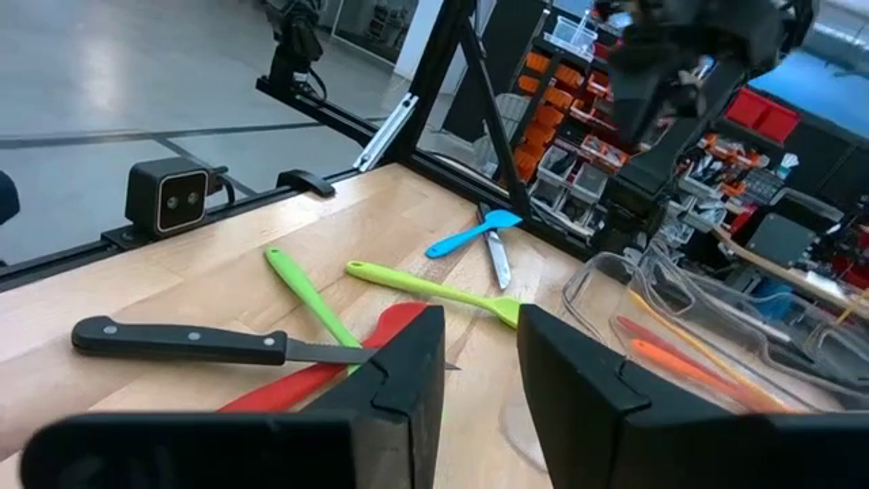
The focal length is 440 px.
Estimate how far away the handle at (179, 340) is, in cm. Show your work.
Physical size ≈ 1.7 cm
Edge pixels: (178, 358), (180, 326)
Size in the image = √((180 - 178)² + (358 - 326)²) = 32 px
Distance from the camera = focal length × physical size / size in the image = 440 × 1.7 / 32 = 23.4 cm
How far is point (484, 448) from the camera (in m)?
0.28
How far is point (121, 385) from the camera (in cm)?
21.7
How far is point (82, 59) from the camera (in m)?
2.66
